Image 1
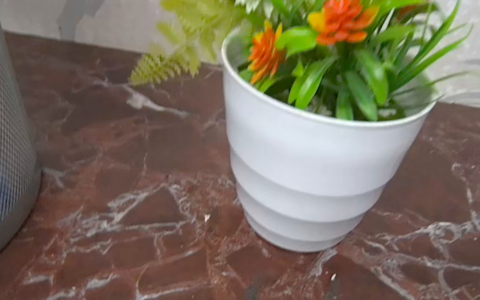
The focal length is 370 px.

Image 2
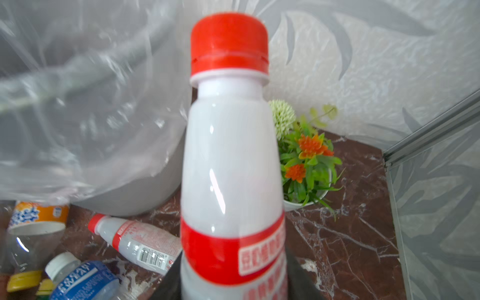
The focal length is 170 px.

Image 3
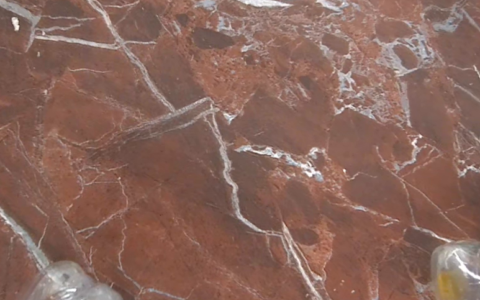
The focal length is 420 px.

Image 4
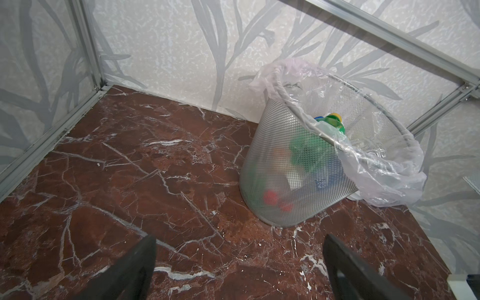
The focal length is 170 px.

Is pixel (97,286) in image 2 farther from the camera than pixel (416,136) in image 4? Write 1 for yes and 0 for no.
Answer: 0
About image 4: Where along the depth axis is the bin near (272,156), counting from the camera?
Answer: ~320 mm
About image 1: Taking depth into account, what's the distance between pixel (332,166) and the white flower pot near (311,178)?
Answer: ~14 mm
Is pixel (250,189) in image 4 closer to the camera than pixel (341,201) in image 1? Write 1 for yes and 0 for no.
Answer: 0
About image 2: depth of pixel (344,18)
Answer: ~314 mm
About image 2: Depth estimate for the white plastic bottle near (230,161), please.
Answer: ~58 mm
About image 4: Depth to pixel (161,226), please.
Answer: ~343 mm
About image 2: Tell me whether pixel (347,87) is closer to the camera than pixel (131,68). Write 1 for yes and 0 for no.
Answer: 0
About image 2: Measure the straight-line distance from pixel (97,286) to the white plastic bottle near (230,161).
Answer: ~298 mm
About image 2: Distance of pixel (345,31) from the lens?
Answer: ~327 mm
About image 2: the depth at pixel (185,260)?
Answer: ~64 mm
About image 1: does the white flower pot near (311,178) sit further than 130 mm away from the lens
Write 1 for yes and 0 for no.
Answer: 1
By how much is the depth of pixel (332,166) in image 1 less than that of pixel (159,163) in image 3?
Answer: 40 mm
